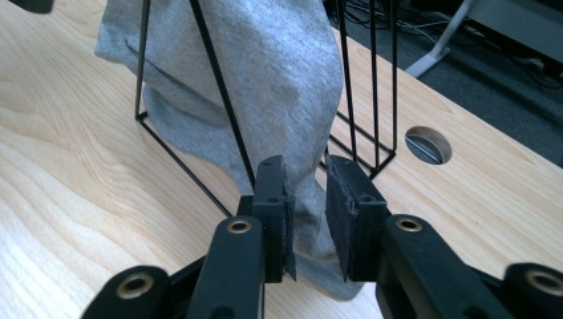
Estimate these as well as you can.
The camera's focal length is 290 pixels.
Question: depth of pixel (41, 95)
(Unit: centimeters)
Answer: I'd estimate 27 cm.

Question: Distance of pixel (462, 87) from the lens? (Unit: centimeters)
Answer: 141 cm.

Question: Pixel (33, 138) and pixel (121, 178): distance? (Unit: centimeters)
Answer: approx 9 cm

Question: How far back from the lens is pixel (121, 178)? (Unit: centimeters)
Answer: Close to 23 cm.

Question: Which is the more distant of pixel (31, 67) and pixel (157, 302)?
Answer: Pixel (31, 67), it's more distant.

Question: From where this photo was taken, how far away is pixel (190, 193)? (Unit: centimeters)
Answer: Depth: 24 cm.

